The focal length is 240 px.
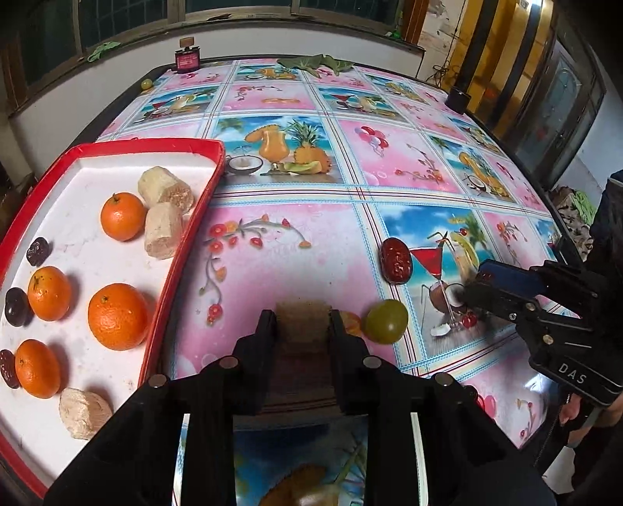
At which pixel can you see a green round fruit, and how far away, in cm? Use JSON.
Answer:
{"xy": [386, 321], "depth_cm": 11.7}

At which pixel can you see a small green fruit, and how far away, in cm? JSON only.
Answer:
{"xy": [146, 83], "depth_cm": 31.7}

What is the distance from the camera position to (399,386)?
0.209ft

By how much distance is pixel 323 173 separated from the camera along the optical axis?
0.204 meters

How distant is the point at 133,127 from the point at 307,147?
0.811 ft

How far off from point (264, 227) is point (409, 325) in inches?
4.62

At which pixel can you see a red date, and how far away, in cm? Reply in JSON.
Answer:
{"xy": [395, 260], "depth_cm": 14.2}

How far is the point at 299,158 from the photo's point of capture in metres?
0.213

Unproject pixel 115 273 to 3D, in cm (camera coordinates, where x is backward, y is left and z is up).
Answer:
(-12.5, 12.2, -1.2)

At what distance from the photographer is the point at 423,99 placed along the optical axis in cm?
41.8

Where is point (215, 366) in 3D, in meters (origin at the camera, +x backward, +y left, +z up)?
(-0.073, 0.029, -0.039)

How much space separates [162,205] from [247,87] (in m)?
0.307

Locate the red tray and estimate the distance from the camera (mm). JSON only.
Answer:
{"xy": [183, 248], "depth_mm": 119}

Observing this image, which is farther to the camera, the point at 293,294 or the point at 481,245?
the point at 481,245

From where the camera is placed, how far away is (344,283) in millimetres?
148

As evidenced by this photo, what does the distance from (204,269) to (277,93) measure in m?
0.302

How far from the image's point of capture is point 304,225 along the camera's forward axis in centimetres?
16.9

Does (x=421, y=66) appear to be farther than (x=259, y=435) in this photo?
Yes

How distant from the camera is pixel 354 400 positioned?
6.5 centimetres

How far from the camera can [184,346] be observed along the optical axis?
4.55 inches

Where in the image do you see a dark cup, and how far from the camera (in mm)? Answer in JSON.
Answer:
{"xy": [457, 100], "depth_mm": 407}

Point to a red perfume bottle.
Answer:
(187, 59)
